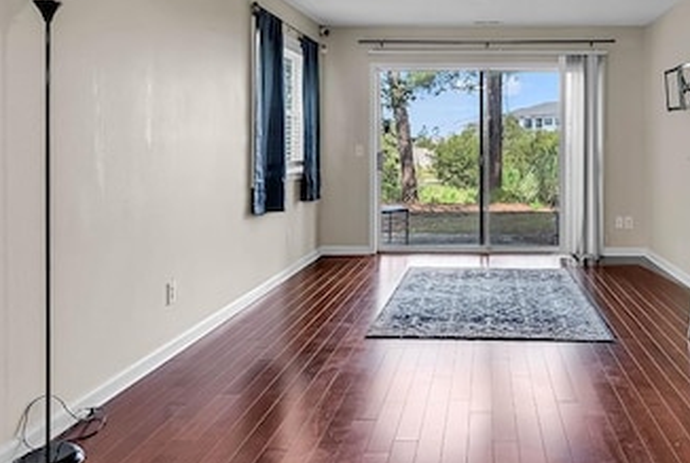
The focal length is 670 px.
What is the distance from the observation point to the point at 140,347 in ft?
12.2

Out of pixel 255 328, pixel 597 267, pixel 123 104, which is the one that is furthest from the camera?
pixel 597 267

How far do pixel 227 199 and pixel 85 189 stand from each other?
1619 mm

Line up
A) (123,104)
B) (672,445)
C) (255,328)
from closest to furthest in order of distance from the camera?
(672,445)
(123,104)
(255,328)

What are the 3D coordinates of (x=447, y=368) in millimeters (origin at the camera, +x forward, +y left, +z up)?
(3570, -551, -708)

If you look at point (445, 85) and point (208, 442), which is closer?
point (208, 442)

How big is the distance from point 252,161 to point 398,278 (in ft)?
5.57

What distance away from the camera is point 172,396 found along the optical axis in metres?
3.46

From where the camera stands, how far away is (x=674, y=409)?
114 inches

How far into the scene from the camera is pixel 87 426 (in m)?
3.18

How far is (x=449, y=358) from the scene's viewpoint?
374cm

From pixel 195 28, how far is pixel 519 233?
4.29 m

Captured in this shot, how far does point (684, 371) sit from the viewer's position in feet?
11.0

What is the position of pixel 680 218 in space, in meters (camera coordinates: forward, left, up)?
(5.44, -2.91, 0.09)

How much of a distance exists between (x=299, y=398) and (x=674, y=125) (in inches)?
166

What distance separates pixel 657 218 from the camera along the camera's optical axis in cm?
625

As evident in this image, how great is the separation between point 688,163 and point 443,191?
273 cm

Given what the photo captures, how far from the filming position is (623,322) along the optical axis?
430 cm

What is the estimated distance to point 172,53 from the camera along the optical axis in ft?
12.7

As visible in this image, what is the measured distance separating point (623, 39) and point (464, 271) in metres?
2.97

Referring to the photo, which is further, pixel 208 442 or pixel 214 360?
pixel 214 360

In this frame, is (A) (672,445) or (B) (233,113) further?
(B) (233,113)

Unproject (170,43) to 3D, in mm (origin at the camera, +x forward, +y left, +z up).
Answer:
(3850, 941, 1053)
